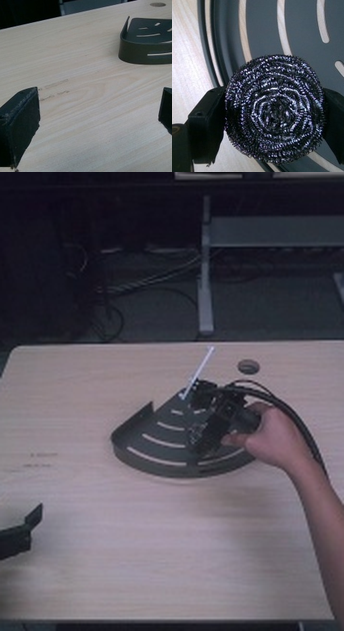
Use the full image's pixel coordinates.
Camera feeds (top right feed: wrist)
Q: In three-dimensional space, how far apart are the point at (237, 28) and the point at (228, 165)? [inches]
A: 5.6 in
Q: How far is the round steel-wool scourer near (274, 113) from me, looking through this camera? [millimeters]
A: 70 mm
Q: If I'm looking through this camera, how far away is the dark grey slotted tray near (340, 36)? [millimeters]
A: 167 mm
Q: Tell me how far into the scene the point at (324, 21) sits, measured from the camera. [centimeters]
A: 16.8 cm
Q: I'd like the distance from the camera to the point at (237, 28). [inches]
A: 6.8 in
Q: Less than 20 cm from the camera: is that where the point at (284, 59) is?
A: Yes
